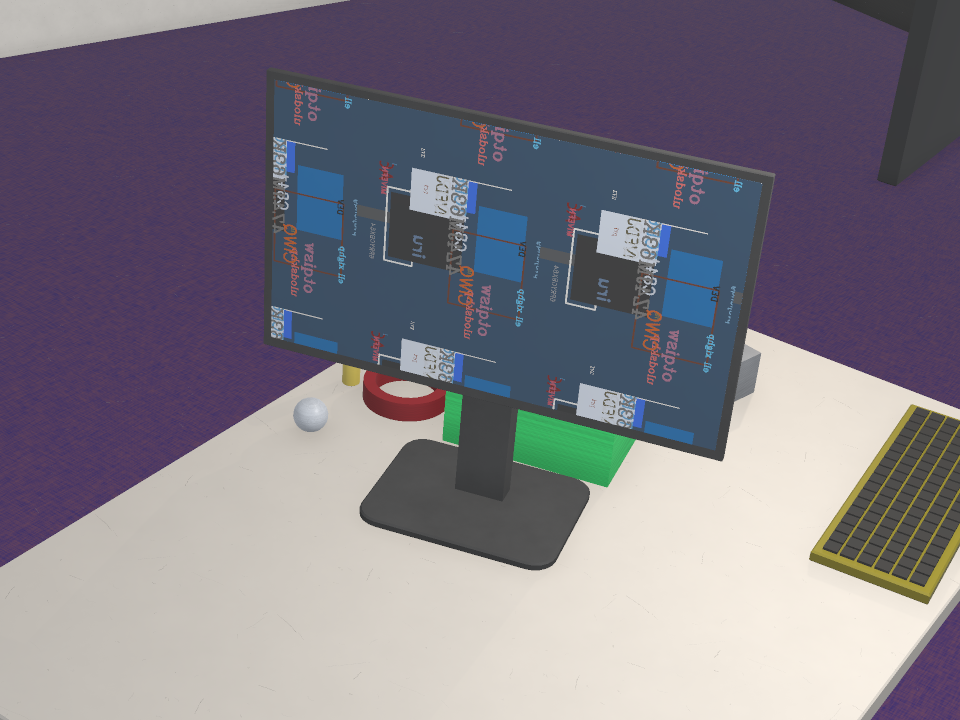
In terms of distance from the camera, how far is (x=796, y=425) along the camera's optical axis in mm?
2012

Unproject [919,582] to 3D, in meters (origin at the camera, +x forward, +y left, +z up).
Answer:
(1.737, -0.455, -0.230)

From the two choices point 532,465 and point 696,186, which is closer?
point 696,186

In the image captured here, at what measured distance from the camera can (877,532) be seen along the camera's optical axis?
180.7 centimetres

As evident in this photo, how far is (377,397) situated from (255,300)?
74.55 inches

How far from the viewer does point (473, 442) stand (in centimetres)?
179.2

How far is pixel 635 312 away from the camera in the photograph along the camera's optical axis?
1638 mm

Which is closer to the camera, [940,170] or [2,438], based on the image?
[2,438]

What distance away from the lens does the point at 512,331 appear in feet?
5.569

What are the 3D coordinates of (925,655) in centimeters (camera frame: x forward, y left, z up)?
(290.9, -77.2, -51.2)

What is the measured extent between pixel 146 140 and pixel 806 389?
9.205 feet

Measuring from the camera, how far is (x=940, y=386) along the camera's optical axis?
3698 mm

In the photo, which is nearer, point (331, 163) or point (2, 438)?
point (331, 163)

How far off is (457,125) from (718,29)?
416.0cm

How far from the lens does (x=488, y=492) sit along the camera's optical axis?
71.52 inches

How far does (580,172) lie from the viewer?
62.51 inches

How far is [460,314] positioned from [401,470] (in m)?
0.231
